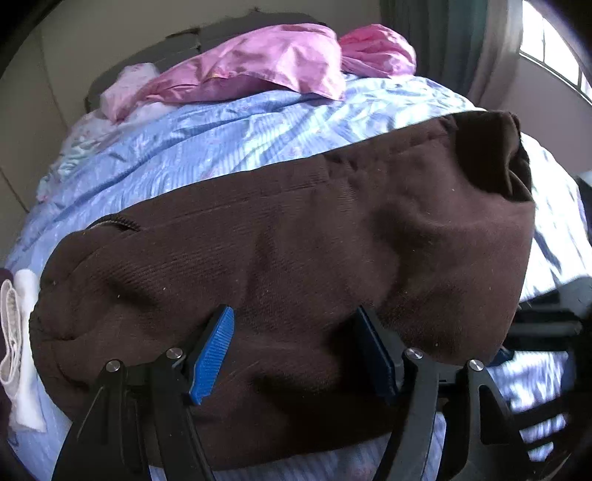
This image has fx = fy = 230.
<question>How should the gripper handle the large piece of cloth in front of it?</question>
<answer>Pinch a fold and lift gently</answer>
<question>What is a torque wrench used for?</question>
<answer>Tightening bolts to a set torque</answer>
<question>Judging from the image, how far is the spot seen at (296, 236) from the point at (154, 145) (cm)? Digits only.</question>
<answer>32.8</answer>
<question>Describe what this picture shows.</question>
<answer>Robot grippers are reaching towards a large piece of dark fabric on a bed with striped bedding, with pink fabric at the far end and a window to the right.</answer>
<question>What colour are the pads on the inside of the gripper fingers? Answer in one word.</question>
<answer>Blue</answer>
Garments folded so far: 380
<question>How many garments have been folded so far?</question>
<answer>So far, 380 garments have been folded.</answer>
